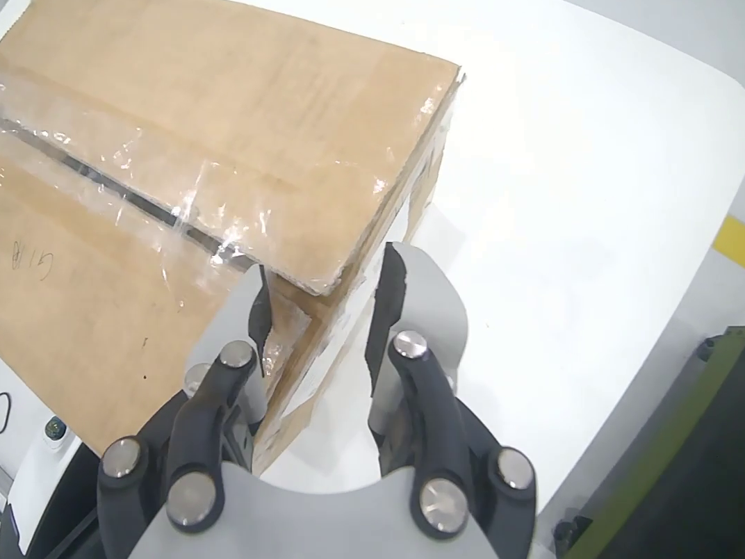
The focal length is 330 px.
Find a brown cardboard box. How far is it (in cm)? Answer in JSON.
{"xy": [283, 139], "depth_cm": 15.4}
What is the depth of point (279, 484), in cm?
29.9
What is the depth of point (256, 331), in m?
0.104
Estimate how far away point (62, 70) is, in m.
0.198
